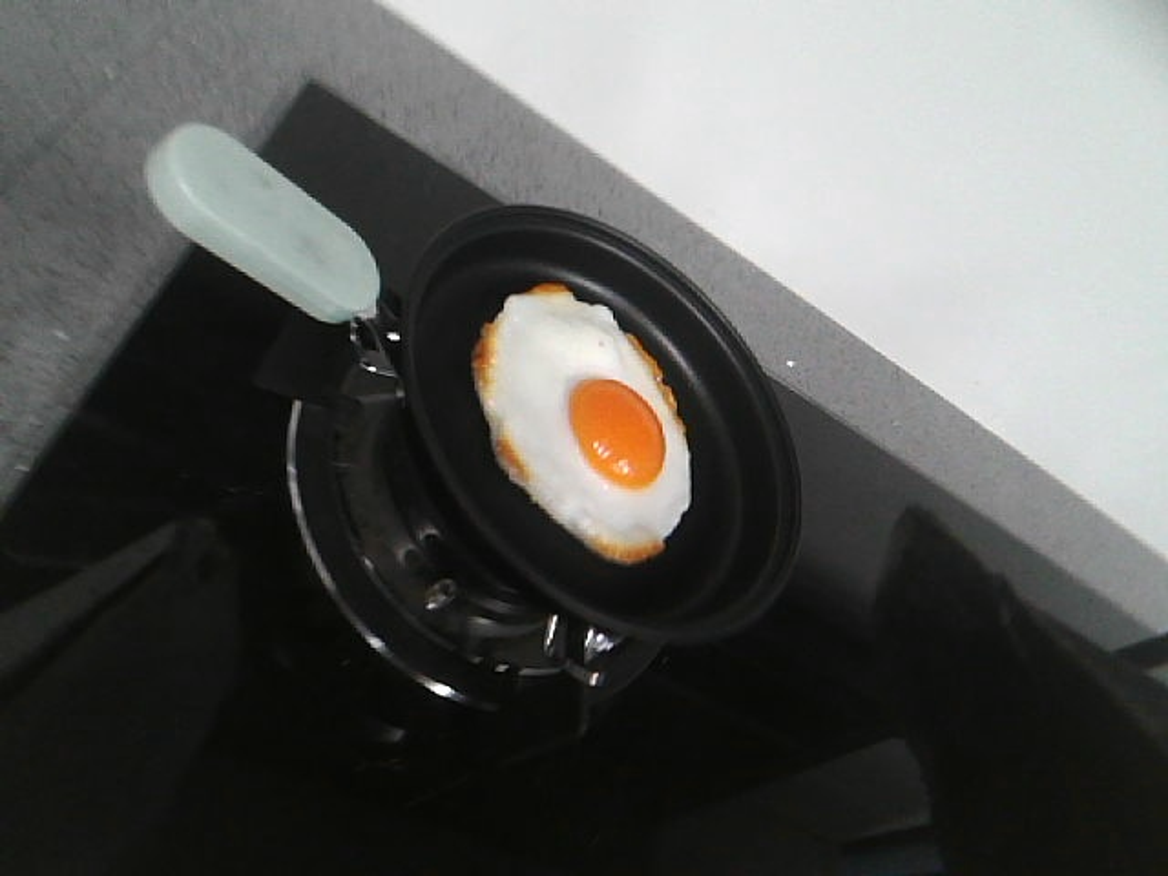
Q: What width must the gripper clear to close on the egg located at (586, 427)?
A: Approximately 0.096m.
